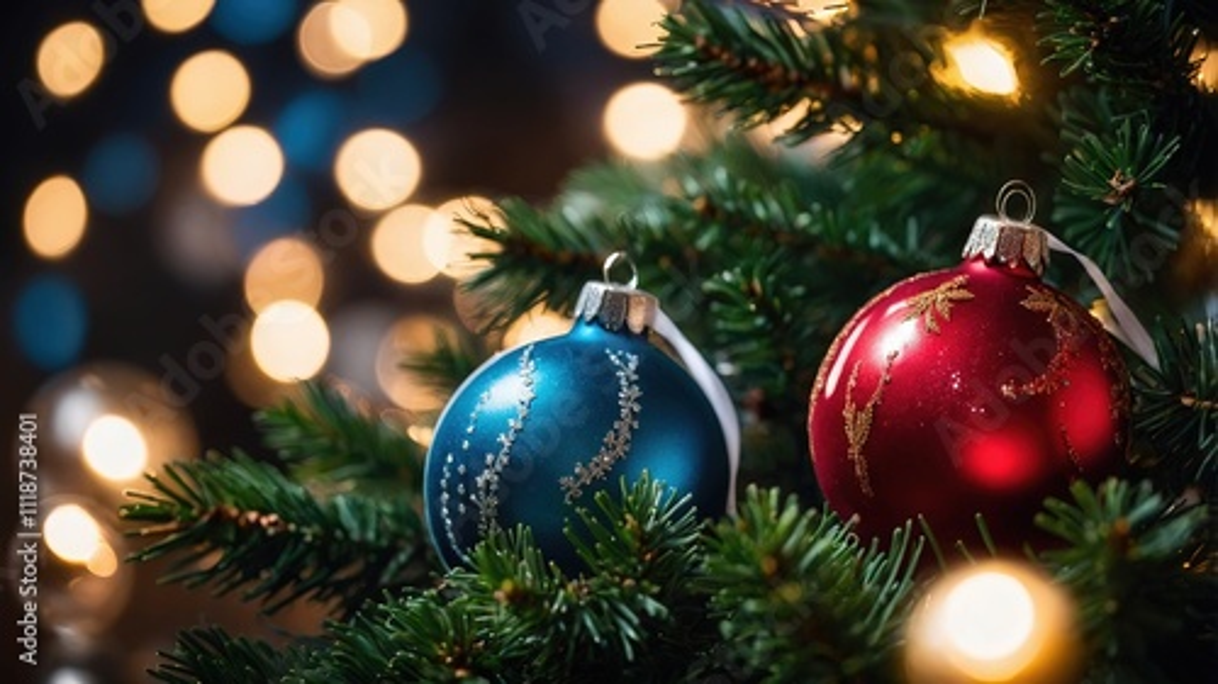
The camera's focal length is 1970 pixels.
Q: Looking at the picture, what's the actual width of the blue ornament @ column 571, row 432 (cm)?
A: 6.6
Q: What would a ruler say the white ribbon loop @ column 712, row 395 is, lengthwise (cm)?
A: 5.3
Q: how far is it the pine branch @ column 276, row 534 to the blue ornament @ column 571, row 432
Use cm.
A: 8.6
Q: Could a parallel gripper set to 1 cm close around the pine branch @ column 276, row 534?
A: No
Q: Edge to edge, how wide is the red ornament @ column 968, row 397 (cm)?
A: 6.8
